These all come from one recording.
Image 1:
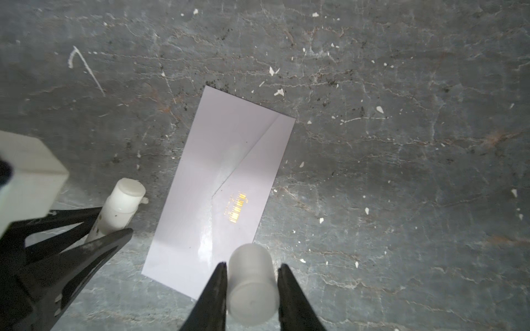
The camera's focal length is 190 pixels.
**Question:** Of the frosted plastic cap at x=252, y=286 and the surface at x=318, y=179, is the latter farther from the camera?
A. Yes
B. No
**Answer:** A

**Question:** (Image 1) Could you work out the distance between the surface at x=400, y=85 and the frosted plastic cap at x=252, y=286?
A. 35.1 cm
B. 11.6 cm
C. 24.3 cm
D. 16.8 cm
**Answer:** C

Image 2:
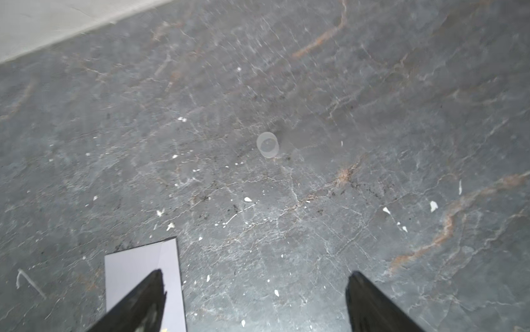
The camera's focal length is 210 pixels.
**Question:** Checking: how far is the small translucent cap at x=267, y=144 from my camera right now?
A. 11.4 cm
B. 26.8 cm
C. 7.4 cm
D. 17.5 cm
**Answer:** B

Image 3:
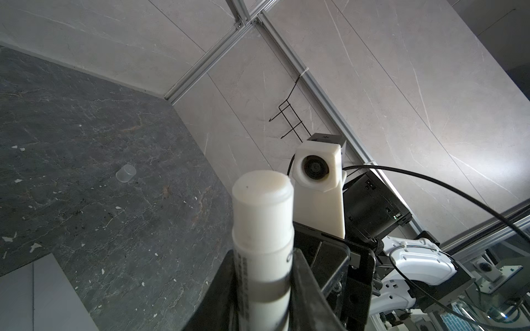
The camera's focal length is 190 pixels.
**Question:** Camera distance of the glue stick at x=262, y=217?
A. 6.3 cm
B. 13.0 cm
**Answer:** A

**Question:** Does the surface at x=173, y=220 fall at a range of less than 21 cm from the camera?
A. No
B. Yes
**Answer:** A

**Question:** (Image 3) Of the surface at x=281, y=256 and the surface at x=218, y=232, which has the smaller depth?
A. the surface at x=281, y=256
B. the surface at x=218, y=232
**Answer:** A

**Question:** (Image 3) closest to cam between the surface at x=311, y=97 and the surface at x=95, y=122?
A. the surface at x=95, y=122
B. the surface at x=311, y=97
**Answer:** A

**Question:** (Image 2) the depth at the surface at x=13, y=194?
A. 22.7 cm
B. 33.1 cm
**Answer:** B

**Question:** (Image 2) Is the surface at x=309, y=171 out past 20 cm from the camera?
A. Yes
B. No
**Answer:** A

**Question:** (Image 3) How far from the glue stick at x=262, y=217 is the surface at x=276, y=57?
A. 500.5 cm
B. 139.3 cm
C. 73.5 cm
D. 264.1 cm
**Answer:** C

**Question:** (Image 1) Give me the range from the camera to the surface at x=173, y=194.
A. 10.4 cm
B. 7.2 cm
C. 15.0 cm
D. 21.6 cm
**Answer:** D

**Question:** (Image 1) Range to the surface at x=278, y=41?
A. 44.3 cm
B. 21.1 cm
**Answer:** B

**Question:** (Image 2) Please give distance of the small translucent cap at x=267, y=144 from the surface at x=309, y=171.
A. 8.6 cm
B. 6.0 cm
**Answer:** B

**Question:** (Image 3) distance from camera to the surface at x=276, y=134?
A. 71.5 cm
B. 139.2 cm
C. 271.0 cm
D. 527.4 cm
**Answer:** A

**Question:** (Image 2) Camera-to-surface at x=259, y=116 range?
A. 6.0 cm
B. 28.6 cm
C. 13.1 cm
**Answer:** B

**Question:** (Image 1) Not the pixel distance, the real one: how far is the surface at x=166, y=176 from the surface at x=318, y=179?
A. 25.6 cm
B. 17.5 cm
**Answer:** B

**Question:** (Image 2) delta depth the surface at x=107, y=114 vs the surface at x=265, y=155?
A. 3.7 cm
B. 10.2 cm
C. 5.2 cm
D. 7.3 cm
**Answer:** C

